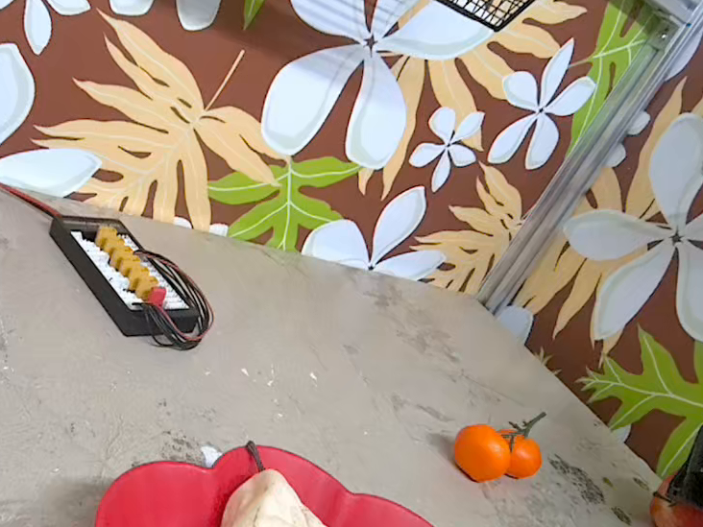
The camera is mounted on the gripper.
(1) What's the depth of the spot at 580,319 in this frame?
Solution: 94.8 cm
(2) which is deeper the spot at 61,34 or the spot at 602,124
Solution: the spot at 602,124
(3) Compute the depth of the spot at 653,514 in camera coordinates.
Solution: 64.8 cm
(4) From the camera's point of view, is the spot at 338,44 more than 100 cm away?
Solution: nope
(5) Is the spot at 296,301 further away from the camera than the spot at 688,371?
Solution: nope
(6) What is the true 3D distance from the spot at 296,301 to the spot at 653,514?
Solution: 38.1 cm
